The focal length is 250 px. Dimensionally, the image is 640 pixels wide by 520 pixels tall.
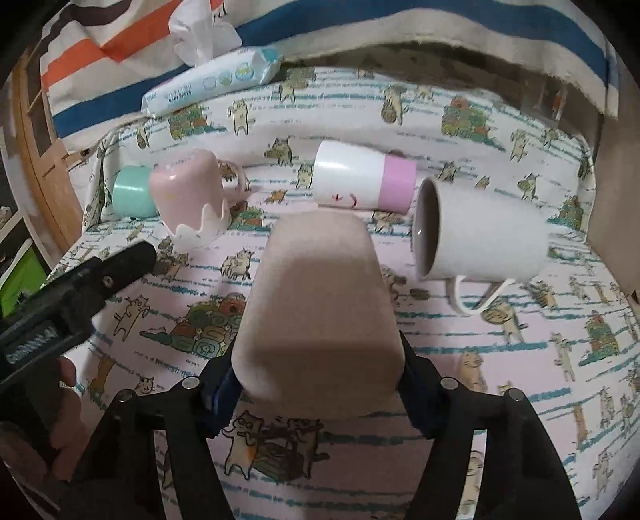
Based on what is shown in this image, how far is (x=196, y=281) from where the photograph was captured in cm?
21.2

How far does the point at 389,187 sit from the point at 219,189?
182 millimetres

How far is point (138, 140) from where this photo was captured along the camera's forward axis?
29.2 cm

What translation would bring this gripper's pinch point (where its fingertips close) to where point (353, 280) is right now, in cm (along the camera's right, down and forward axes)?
(1.3, -3.2, -2.9)

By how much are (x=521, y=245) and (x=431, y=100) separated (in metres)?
0.21

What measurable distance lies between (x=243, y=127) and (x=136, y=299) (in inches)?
9.76

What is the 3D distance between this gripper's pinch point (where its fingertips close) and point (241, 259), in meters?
0.14

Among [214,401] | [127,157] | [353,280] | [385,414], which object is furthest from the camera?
[127,157]

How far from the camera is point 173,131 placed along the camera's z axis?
289mm

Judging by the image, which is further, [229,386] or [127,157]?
[127,157]

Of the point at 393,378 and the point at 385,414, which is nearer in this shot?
the point at 393,378

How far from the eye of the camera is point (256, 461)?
10.4cm

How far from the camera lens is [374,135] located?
0.27 meters

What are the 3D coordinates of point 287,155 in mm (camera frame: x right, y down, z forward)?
(-46, -160, 314)

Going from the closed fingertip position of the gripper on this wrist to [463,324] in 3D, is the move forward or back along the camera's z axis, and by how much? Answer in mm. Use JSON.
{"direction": "forward", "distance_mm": 33}

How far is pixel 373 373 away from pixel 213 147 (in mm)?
353

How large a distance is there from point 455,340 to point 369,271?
102 millimetres

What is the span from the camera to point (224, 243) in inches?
9.92

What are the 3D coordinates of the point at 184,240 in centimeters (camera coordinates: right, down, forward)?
(-14.9, -3.3, 24.1)

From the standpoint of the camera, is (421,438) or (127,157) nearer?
(421,438)

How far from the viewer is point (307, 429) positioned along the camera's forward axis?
0.12 metres

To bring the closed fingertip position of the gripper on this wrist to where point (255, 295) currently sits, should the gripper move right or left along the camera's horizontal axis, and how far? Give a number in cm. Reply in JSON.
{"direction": "left", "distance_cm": 2.8}

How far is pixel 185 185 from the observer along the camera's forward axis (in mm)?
204

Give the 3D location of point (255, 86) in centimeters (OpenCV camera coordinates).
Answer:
(-8.5, -24.2, 25.0)

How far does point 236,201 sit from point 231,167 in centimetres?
4.9

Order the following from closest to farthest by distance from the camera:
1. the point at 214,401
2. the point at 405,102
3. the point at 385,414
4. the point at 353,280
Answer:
1. the point at 214,401
2. the point at 353,280
3. the point at 385,414
4. the point at 405,102

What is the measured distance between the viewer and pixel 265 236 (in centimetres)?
25.4
